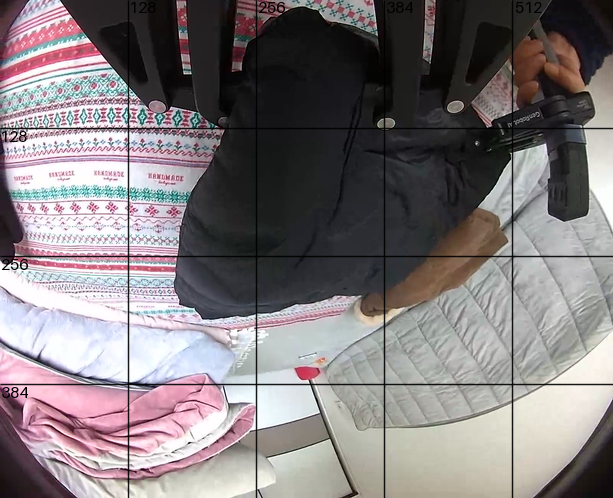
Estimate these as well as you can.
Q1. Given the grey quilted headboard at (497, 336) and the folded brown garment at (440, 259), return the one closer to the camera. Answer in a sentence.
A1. It looks like the folded brown garment is nearer.

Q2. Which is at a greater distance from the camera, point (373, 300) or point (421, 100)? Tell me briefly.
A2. Probably point (373, 300).

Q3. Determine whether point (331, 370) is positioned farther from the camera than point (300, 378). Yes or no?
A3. No

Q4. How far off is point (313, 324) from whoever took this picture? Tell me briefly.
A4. Approximately 0.683 meters.

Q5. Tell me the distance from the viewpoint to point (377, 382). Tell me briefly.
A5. Approximately 0.999 meters.

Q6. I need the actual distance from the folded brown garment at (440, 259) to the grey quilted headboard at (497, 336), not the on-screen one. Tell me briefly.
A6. Somewhere around 0.456 meters.

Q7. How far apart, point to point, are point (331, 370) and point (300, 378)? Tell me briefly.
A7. Around 0.606 meters, point to point.

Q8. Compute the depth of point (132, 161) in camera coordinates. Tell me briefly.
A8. 0.184 meters from the camera.

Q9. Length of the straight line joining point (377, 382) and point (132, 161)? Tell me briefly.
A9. Around 1.293 meters.

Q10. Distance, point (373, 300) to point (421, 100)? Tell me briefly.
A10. About 0.527 meters.

